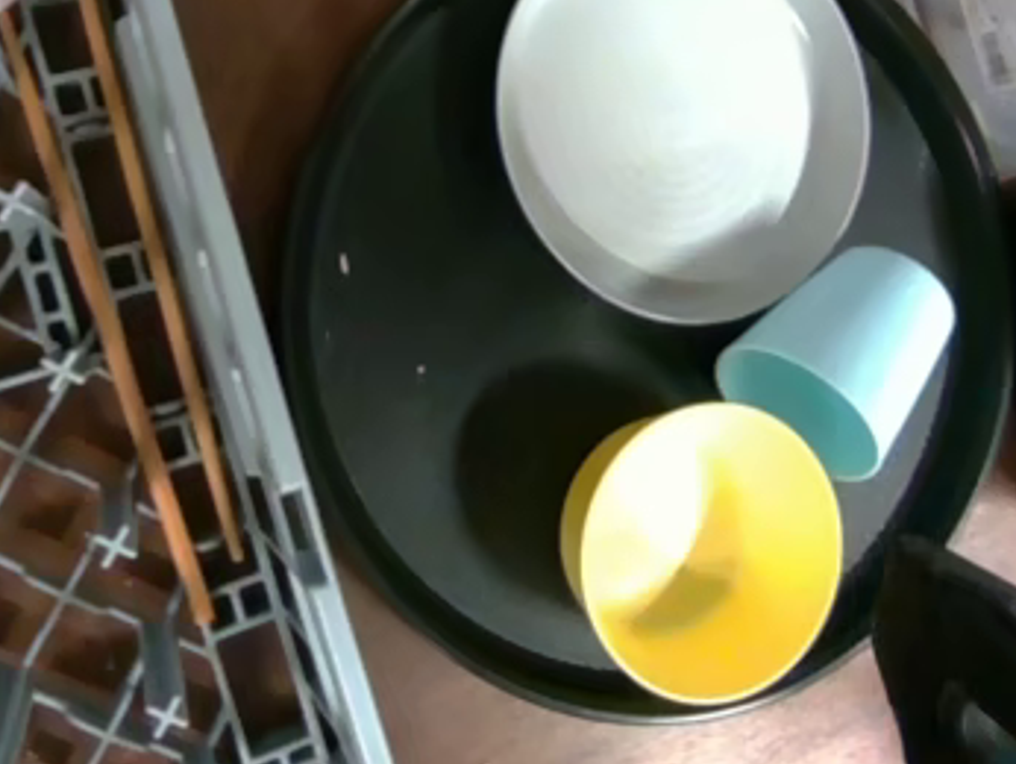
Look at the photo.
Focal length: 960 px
**In normalised coordinates running from -1 at the left edge to +1 at the right edge, is the blue cup's horizontal coordinate positive or negative?
A. positive B. negative**
A. positive

**As a diptych made by cutting this image in two, which panel omits the yellow bowl located at (697,533), right or left?
A. left B. right**
A. left

